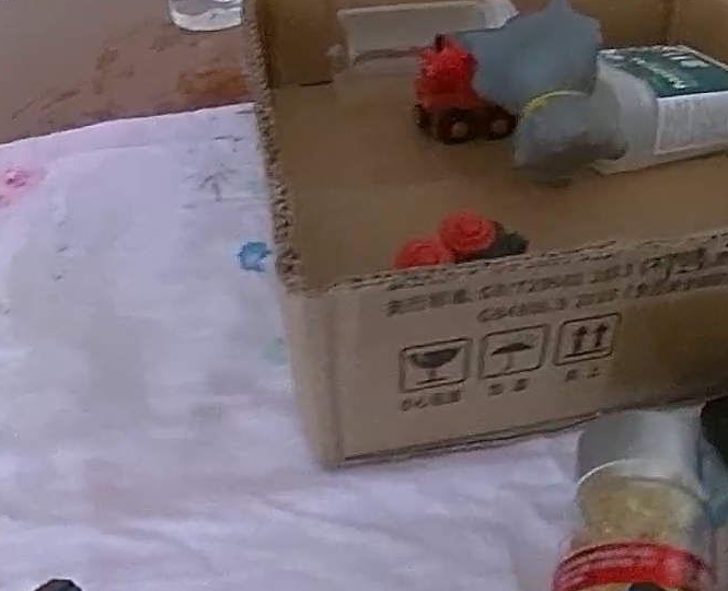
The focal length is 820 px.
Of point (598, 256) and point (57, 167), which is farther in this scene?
point (57, 167)

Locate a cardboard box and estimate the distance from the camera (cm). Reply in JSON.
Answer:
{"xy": [637, 340], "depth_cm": 24.4}

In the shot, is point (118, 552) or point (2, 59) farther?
point (2, 59)

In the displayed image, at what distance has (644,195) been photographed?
337 millimetres

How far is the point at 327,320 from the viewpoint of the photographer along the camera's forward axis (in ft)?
0.70

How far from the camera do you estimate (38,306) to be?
0.32 metres

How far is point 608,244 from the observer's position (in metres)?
0.22

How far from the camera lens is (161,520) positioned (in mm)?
242

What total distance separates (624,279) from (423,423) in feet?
0.25

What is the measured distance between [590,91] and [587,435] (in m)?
0.16

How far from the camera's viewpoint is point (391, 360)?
8.94 inches

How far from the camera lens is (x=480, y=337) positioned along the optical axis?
228mm

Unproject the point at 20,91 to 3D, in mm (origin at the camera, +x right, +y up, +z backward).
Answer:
(-216, 135, -477)

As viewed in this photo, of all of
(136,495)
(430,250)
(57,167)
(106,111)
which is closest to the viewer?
(136,495)

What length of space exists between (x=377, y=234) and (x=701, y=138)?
0.519 ft

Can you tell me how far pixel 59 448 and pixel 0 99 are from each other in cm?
30.4

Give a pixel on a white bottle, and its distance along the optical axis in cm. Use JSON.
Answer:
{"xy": [681, 100], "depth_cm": 33.0}

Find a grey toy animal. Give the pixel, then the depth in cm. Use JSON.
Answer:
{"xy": [550, 89], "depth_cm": 31.5}

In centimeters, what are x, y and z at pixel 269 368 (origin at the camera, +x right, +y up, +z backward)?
(-3.4, -2.6, -29.1)

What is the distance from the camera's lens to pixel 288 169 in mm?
360
